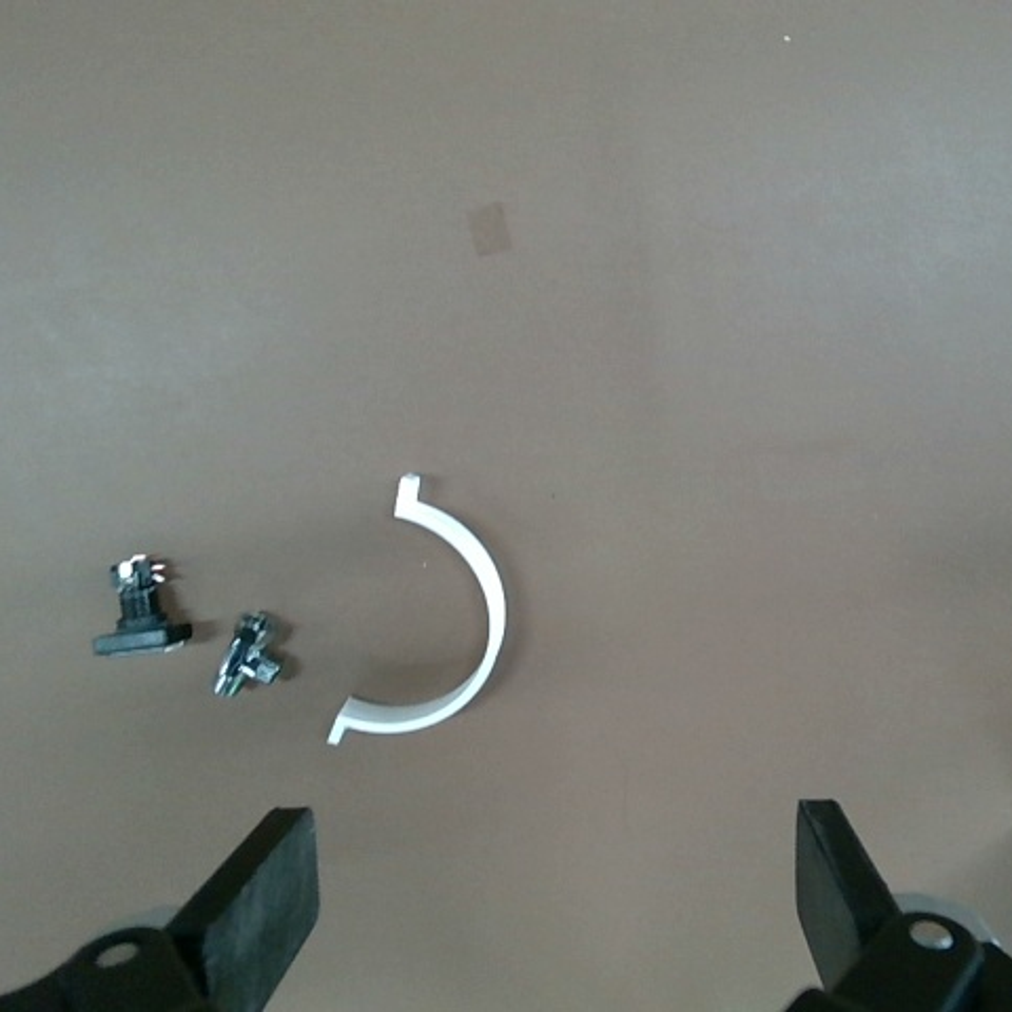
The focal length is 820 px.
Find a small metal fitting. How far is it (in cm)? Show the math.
Location: (247, 663)
Edge pixels: (227, 648), (280, 671)
Size in the image = √((280 - 227)² + (671 - 648)²) = 58 px
True size ≈ 3.8 cm
Depth = focal length · true size / size in the image = 820 · 3.8 / 58 = 53.7 cm
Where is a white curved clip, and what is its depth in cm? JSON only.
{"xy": [359, 715], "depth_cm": 56.0}
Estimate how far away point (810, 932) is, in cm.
13.8
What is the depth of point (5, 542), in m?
0.554
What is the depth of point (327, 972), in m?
0.612
